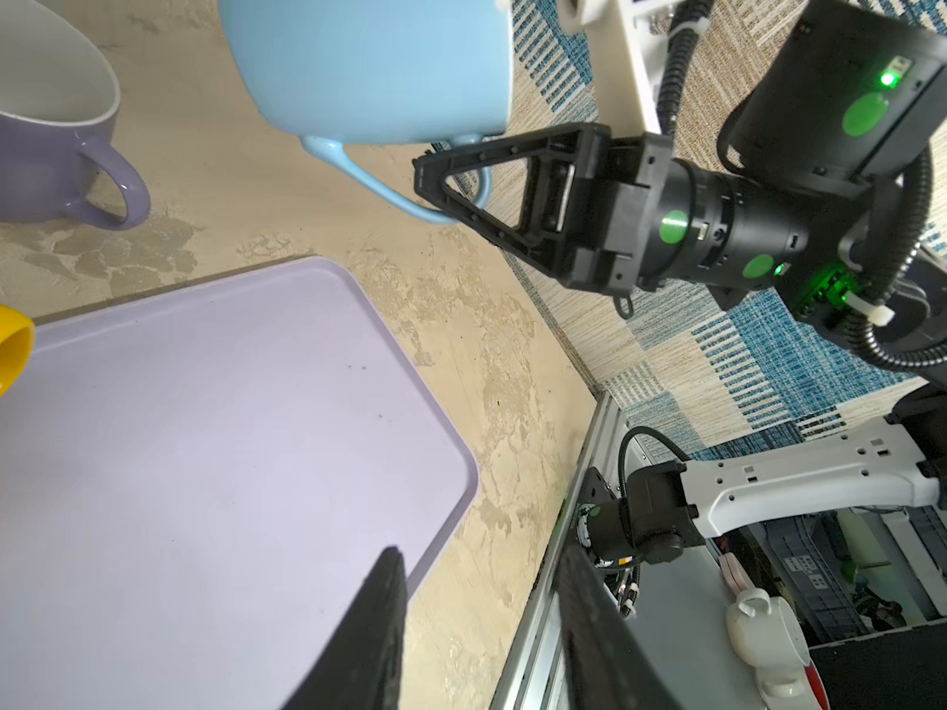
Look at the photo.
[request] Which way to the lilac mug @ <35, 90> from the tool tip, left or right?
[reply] left
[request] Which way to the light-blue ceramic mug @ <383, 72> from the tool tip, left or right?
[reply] left
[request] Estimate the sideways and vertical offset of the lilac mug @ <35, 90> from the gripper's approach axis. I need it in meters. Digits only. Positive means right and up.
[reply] (-0.280, 0.109)
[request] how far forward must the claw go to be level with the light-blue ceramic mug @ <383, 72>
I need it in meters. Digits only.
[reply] 0.116
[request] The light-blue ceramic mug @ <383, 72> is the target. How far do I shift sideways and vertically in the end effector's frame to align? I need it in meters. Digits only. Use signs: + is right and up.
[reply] (-0.040, 0.106)
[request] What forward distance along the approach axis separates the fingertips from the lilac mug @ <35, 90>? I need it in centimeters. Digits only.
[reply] 22.6
